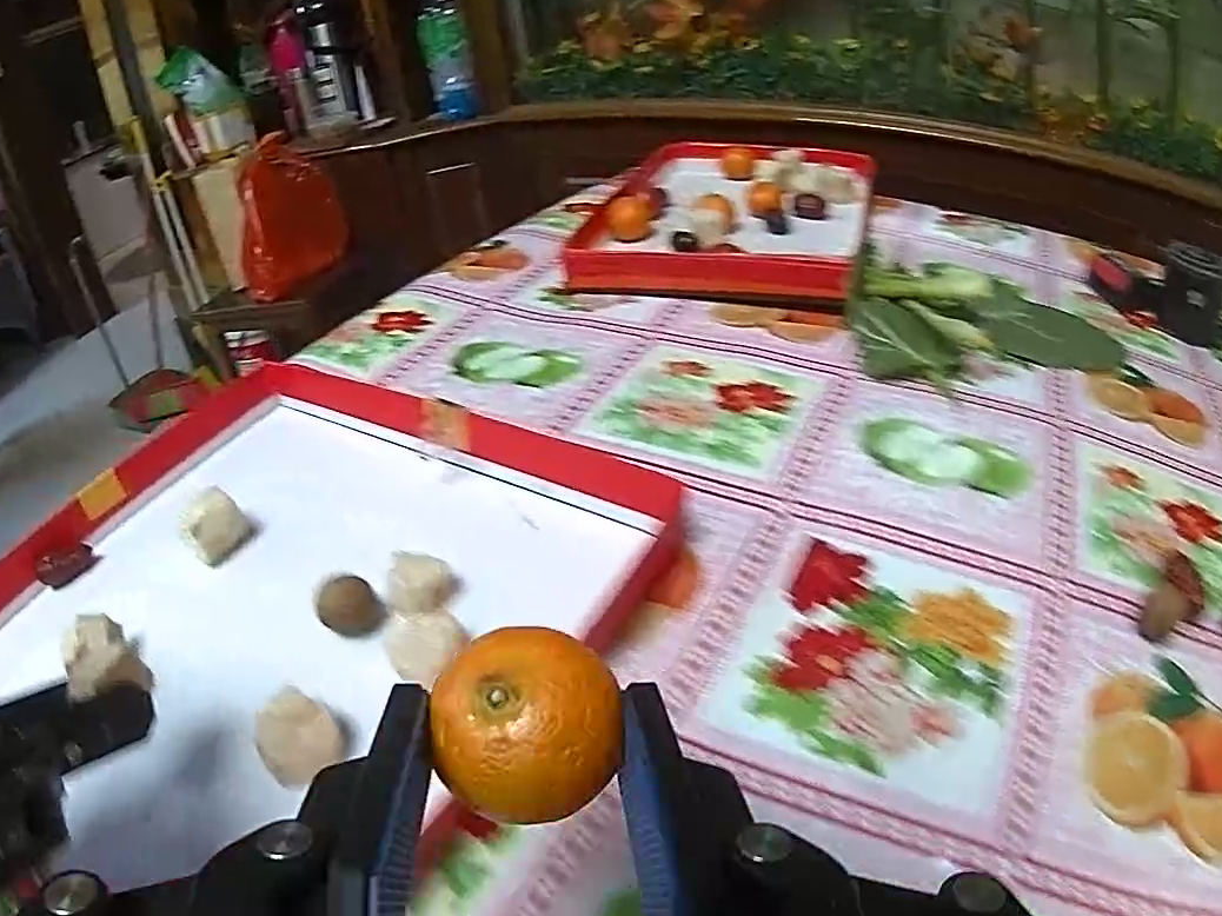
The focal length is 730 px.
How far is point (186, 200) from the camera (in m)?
1.79
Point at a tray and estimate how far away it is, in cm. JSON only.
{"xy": [805, 266], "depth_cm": 39.4}
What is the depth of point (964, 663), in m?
0.21
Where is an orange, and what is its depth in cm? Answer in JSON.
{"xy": [524, 712], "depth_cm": 10.7}
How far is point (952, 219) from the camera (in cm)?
50.3
